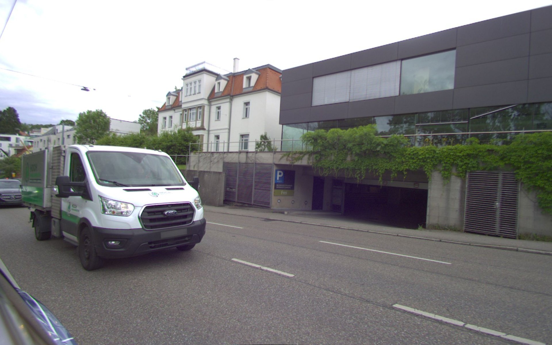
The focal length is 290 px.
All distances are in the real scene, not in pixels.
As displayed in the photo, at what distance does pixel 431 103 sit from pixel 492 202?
24.9 ft

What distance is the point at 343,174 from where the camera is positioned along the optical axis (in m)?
16.1

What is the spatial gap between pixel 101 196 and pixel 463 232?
11054mm

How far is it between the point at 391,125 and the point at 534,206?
423 inches

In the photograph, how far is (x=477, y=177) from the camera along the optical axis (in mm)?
12034

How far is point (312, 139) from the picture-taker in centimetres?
1480

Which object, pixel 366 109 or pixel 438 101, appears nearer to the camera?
pixel 438 101

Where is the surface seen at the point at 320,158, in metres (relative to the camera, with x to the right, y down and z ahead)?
(2.48, -0.63, 14.46)

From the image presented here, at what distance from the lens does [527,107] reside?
1327cm

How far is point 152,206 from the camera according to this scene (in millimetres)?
6014

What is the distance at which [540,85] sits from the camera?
12.8 meters

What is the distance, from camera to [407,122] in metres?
18.4

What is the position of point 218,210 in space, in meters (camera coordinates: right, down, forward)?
(-3.06, 2.16, 16.38)

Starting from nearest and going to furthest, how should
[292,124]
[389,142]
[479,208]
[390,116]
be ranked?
[479,208], [389,142], [390,116], [292,124]

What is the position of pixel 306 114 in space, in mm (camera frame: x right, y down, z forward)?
(2597, -4095, 21098)

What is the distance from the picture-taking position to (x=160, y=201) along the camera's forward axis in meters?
6.32

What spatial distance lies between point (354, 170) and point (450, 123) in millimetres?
6657

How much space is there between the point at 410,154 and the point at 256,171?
884cm

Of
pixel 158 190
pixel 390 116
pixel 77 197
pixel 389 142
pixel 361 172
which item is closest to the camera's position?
pixel 77 197

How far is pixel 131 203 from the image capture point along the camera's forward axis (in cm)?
562

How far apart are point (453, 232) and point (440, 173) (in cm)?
223

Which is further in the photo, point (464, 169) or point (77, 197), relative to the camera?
point (464, 169)
